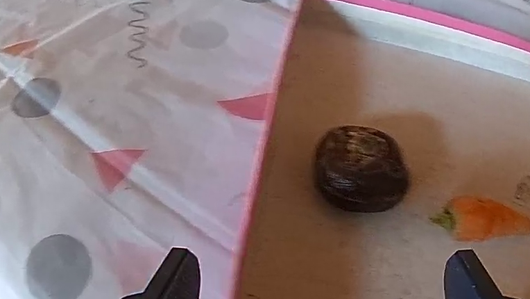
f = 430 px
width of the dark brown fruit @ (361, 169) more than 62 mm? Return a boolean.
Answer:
False
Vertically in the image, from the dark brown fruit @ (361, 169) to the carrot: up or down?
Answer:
down
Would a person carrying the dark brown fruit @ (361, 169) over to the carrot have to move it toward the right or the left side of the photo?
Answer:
right
